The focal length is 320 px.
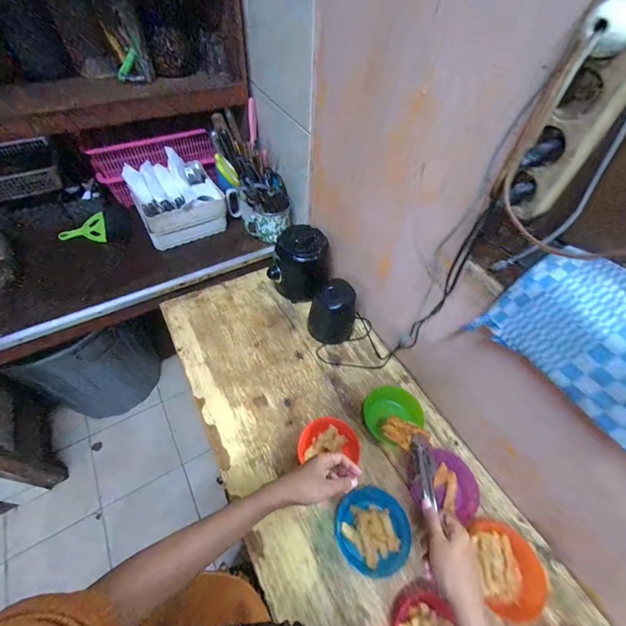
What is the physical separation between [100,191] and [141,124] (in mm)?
246

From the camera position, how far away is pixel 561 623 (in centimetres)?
47.1

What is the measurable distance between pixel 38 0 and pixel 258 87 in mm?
445

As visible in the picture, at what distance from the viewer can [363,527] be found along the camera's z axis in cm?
51.6

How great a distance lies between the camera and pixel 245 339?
75.5 centimetres

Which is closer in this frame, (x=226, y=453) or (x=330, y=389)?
(x=226, y=453)

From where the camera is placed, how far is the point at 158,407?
4.589 feet

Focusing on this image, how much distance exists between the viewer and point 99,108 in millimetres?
808

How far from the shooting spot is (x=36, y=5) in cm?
59.8

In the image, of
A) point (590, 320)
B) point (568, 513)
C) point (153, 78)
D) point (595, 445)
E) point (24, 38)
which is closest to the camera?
point (590, 320)

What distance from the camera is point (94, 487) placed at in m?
1.213

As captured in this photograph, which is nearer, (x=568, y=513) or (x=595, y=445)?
(x=595, y=445)

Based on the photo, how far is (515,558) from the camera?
50.3 centimetres

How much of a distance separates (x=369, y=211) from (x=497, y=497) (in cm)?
58.7

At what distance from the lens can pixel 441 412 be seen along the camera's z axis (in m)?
0.669

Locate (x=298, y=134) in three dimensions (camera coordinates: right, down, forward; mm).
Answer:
(-37, -460, 813)

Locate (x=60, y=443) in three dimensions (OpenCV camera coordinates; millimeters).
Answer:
(-1008, 519, 1255)

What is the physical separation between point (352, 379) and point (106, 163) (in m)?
0.876

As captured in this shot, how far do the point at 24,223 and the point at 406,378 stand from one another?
110.2cm

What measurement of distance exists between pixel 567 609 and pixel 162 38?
54.39 inches

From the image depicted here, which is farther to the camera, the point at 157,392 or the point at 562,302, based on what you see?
the point at 157,392

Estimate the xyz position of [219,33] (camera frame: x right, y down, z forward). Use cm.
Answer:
(-23.3, -69.7, 78.5)

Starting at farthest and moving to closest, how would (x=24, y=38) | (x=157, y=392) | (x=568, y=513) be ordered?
1. (x=157, y=392)
2. (x=24, y=38)
3. (x=568, y=513)
